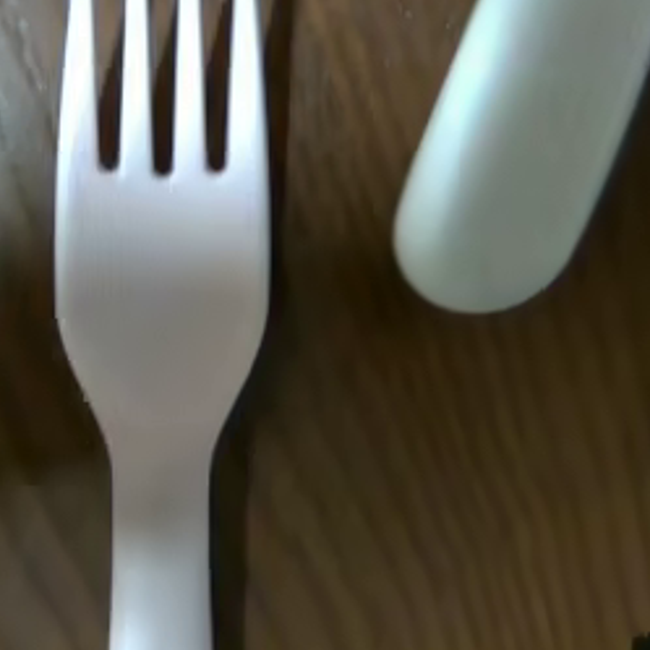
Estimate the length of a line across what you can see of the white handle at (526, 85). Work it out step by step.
Actual size ≈ 2.2 cm
Edges: (456, 58), (628, 126)
Size in the image = √((628 − 456)² + (126 − 58)²) = 185 px
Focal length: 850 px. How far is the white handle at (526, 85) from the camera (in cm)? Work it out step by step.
Depth = focal length × actual size / size in the image = 850 × 2.2 / 185 = 10.1 cm
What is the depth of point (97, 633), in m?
0.129
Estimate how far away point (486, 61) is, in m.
0.096
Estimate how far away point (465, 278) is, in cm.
10.6
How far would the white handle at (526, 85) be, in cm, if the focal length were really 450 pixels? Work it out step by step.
Depth = focal length × actual size / size in the image = 450 × 2.2 / 185 = 5.4 cm
